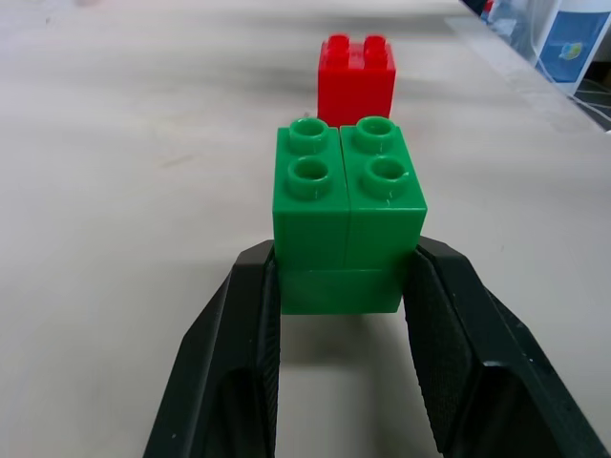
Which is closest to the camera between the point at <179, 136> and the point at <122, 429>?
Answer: point at <122, 429>
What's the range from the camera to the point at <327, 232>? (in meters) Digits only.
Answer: 0.083
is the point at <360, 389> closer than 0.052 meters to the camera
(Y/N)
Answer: N
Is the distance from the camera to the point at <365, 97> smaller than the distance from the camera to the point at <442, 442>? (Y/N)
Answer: N
